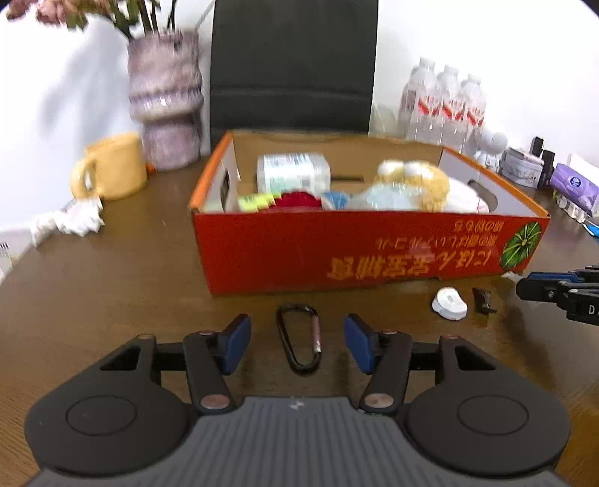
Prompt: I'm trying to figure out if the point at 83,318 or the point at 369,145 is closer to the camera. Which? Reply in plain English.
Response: The point at 83,318 is nearer.

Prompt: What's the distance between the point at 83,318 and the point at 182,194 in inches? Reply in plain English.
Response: 8.7 inches

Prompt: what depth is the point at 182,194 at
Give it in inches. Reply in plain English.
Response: The depth is 13.7 inches.

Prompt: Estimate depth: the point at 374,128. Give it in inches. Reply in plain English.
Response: Somewhere near 18.9 inches.

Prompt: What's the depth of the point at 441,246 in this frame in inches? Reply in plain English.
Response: 7.6 inches or so.

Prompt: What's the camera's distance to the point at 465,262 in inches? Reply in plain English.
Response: 8.3 inches or so.

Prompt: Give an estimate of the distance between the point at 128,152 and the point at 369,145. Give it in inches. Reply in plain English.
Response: ~13.5 inches

